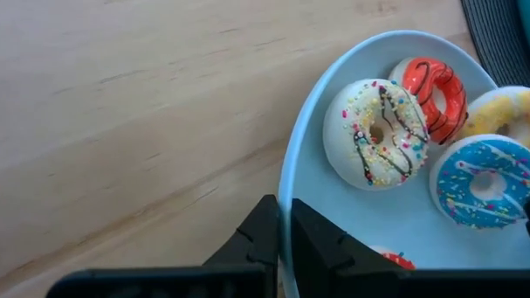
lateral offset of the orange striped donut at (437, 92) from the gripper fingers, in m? My estimate is 0.08 m right.
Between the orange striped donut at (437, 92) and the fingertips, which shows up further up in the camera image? The orange striped donut at (437, 92) is further up in the camera image.
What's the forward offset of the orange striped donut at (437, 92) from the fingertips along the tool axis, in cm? Still 4 cm.
